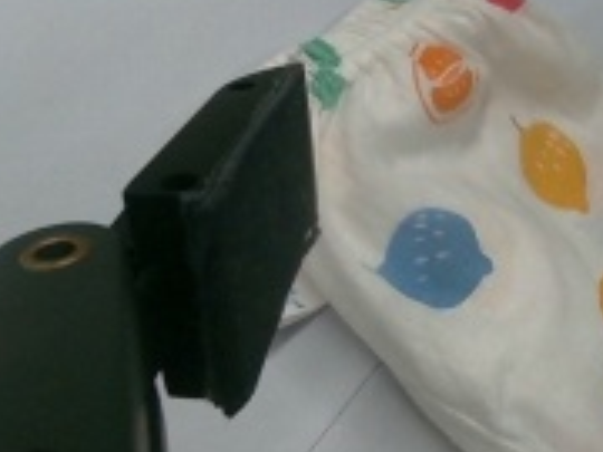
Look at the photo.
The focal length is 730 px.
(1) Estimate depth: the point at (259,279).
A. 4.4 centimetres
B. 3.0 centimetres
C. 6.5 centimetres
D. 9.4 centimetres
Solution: D
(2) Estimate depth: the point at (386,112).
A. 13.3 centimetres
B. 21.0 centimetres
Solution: B
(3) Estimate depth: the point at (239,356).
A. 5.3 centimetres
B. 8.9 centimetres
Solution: B
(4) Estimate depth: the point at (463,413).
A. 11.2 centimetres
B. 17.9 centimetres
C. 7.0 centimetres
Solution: B
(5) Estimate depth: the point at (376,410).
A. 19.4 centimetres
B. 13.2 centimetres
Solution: A
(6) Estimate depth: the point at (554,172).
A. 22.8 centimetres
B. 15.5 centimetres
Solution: A
